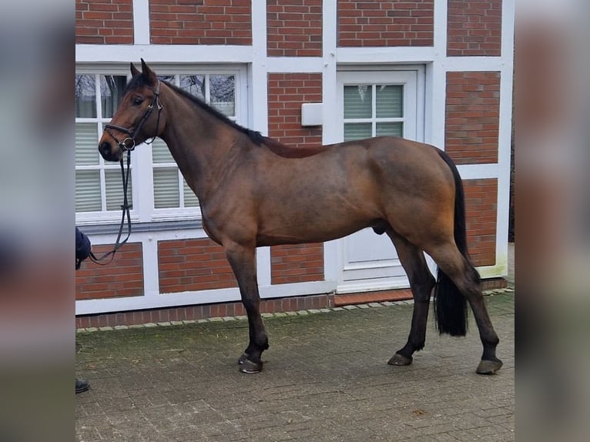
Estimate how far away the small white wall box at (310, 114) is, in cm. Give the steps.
Opposite edges: (312, 102), (312, 126)
Physical span ≈ 22.7 cm
Apparent span = 126 - 102 = 24 px
Focal length ≈ 630 px
Depth = focal length × physical span / apparent span = 630 × 22.7 / 24 = 595.9 cm
